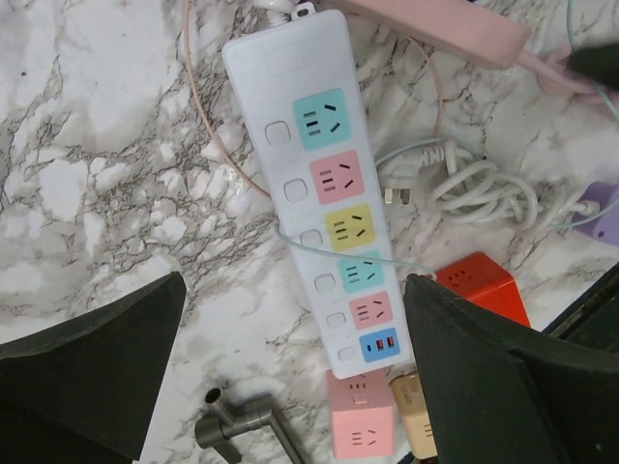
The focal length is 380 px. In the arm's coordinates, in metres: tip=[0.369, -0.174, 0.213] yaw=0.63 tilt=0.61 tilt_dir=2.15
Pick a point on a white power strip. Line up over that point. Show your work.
White power strip: at (291, 72)
Going straight down, the gripper lands at: (298, 213)
Gap right in the image ≈ -0.003 m
Gap up in the image ≈ 0.095 m
Image right, in the arm's axes = (cos(yaw), sin(yaw)) = (cos(0.63), sin(0.63)) = (0.808, 0.589)
Image up, in the arm's axes = (-sin(yaw), cos(yaw)) = (-0.589, 0.808)
Move = gap right * image right + gap up * image up = -0.003 * (0.808, 0.589) + 0.095 * (-0.589, 0.808) = (-0.058, 0.075) m
New position = tip + move = (0.369, -0.174) + (-0.058, 0.075) = (0.311, -0.099) m
Distance to move = sqrt((-0.058)^2 + 0.075^2) = 0.095 m
Lined up before the move (within 0.02 m)? 0.095 >= 0.02, so no
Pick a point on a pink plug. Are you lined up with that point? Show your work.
Pink plug: at (362, 403)
Going straight down, the gripper lands at: (298, 213)
Gap right in the image ≈ 0.055 m
Gap up in the image ≈ -0.180 m
Image right, in the arm's axes = (cos(yaw), sin(yaw)) = (cos(0.63), sin(0.63)) = (0.808, 0.589)
Image up, in the arm's axes = (-sin(yaw), cos(yaw)) = (-0.589, 0.808)
Move = gap right * image right + gap up * image up = 0.055 * (0.808, 0.589) + (-0.180) * (-0.589, 0.808) = (0.150, -0.113) m
New position = tip + move = (0.369, -0.174) + (0.150, -0.113) = (0.519, -0.287) m
Distance to move = sqrt(0.150^2 + (-0.113)^2) = 0.188 m
Lined up (within 0.02 m)? 0.188 >= 0.02, so no
